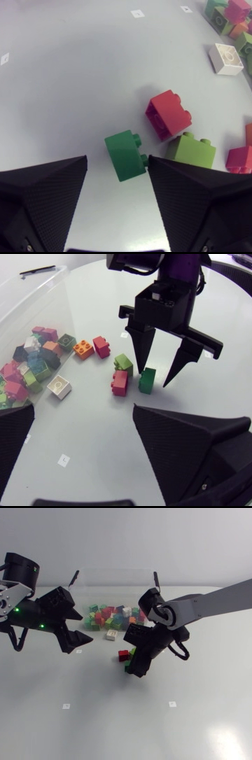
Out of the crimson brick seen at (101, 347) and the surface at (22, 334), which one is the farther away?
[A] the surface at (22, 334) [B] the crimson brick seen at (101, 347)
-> [B] the crimson brick seen at (101, 347)
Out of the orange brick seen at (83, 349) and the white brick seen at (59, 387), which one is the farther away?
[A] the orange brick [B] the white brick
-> [A] the orange brick
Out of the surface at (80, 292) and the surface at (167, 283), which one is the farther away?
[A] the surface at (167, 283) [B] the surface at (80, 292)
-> [B] the surface at (80, 292)
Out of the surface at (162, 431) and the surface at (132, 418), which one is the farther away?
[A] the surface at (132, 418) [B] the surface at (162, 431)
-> [A] the surface at (132, 418)
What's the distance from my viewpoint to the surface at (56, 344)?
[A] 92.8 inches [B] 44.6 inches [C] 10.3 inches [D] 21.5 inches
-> [C] 10.3 inches
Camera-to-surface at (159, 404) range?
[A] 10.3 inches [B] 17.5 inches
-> [A] 10.3 inches
